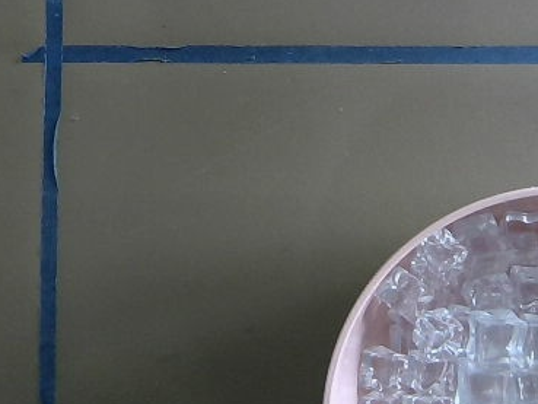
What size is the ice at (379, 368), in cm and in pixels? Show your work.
Real size ≈ 2.3 cm
Edge pixels: (359, 368), (406, 368)
Size in pixels = 406 - 359 = 47 px
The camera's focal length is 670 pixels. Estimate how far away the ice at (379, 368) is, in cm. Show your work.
Depth = focal length * real size / size in pixels = 670 * 2.3 / 47 = 32.8 cm
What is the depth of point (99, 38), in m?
0.385
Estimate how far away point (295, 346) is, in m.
0.379
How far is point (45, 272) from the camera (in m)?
0.385
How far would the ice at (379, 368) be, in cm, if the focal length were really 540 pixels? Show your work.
Depth = focal length * real size / size in pixels = 540 * 2.3 / 47 = 26.4 cm
